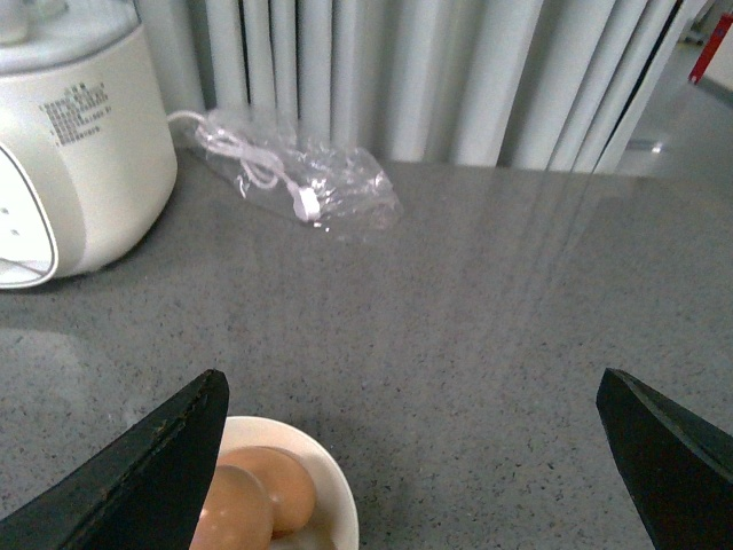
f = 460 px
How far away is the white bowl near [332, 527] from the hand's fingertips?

0.155 metres

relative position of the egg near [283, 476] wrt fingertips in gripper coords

Left by 0.050 metres / down by 0.127 metres / forward by 0.070 metres

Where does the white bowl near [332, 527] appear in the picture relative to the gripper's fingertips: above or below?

Below

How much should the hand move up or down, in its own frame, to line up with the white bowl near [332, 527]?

Down by 0.143 metres

